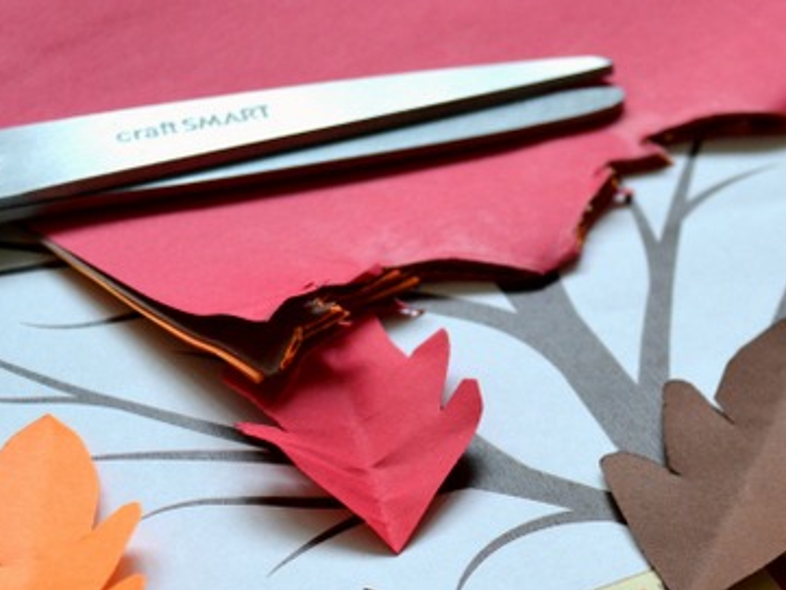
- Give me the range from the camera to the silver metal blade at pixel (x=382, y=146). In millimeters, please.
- 387 mm
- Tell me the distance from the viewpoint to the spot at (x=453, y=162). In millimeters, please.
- 393 mm
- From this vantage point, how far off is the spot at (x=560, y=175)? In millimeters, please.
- 394 mm
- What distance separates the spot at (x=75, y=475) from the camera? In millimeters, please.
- 346 mm
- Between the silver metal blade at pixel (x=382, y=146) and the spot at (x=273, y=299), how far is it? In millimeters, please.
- 40 mm
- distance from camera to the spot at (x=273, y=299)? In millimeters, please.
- 359 mm
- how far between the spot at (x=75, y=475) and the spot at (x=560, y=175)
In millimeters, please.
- 92 mm
